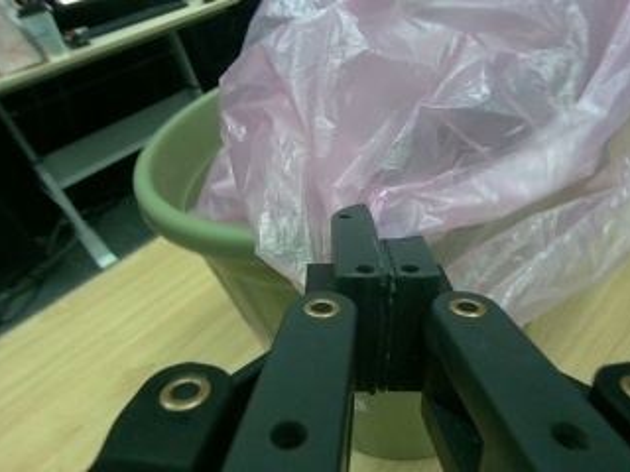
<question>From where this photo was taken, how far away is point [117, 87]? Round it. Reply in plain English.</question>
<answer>From where the picture was taken, point [117, 87] is about 189 cm away.</answer>
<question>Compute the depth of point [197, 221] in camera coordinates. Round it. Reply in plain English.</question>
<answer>Point [197, 221] has a depth from the camera of 15 cm.</answer>
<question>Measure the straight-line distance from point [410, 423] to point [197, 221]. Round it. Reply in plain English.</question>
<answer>The real-world distance between point [410, 423] and point [197, 221] is approximately 16 cm.</answer>
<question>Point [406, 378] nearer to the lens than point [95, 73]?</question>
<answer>Yes.</answer>
